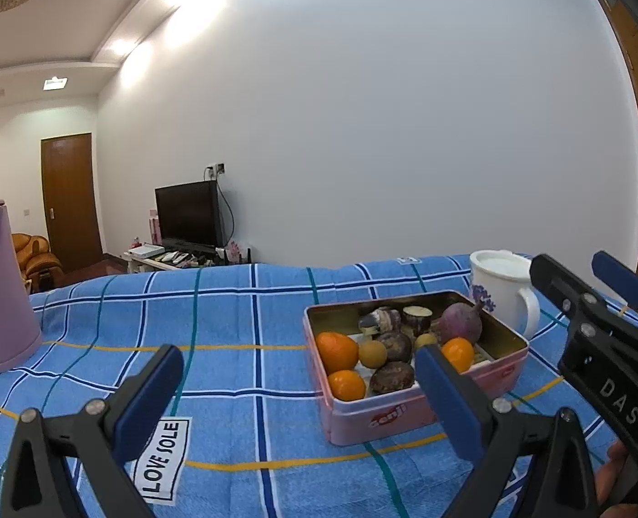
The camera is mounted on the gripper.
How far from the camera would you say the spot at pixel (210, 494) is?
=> ~4.7 inches.
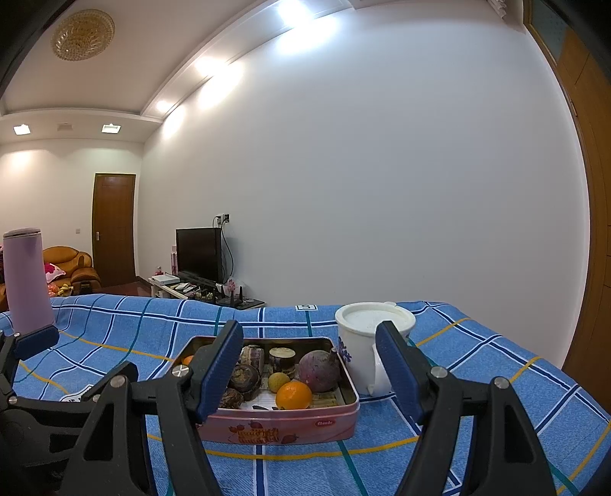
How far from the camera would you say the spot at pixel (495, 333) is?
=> ~9.7 inches.
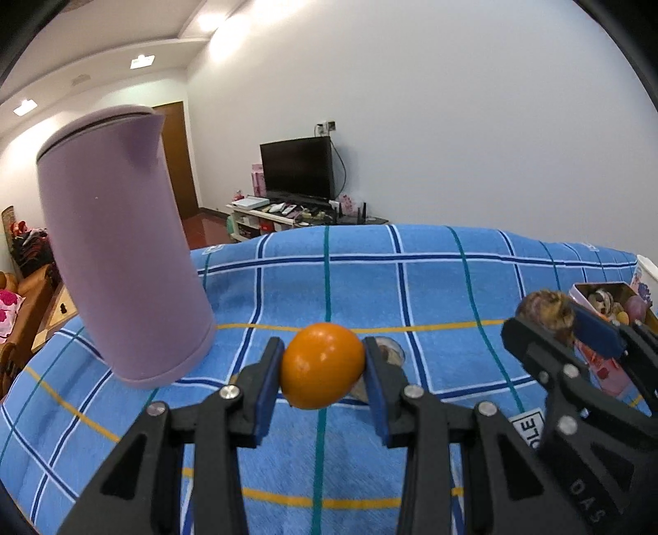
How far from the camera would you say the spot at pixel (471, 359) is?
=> ~7.3 inches.
